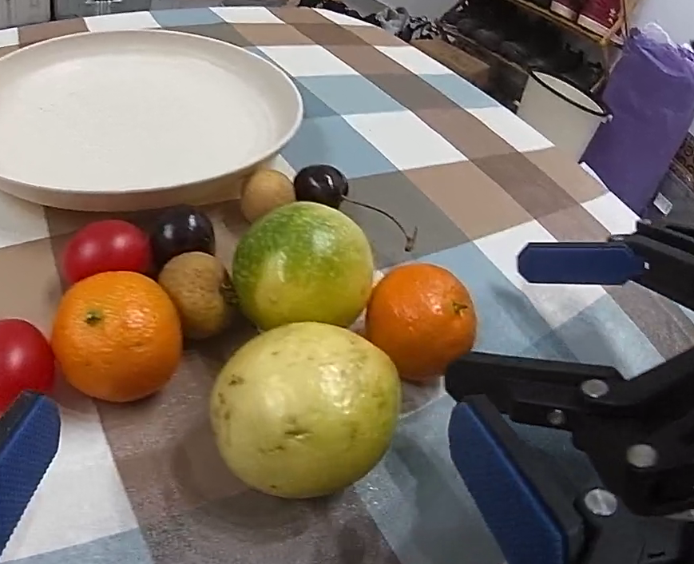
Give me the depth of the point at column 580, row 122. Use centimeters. Roughly 110.6 cm from the viewpoint.
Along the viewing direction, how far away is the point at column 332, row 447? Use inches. Somewhere near 4.5 in.
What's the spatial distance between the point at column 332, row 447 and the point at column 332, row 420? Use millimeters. Close to 7 mm.
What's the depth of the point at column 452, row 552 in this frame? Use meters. It's 0.139 m away.
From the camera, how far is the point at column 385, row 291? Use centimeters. Depth: 16.7 cm.
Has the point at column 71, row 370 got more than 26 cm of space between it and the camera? nope
